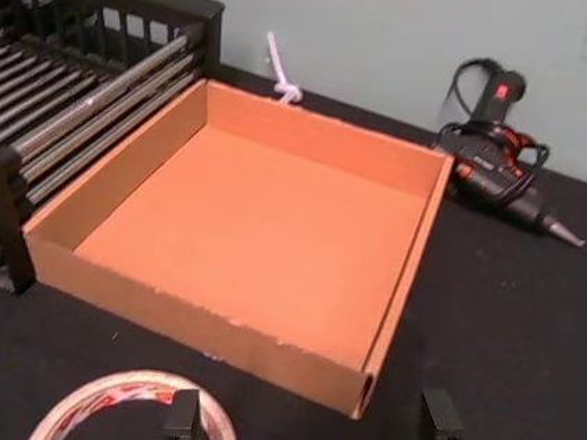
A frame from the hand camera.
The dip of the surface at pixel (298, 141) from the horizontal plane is 88 deg.
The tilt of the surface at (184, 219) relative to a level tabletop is 0 deg.
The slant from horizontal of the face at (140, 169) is 89 deg.
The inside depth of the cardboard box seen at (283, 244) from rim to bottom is 38 mm.
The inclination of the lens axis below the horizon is 41 deg.
